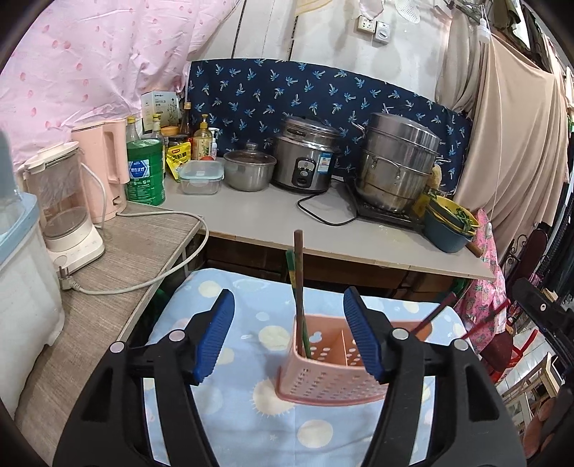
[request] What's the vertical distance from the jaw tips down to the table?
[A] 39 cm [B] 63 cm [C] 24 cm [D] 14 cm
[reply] [C] 24 cm
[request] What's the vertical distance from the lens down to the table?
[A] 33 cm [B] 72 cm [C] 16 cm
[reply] [A] 33 cm
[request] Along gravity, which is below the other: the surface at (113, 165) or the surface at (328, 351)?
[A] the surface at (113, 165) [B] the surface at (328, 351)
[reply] [B] the surface at (328, 351)
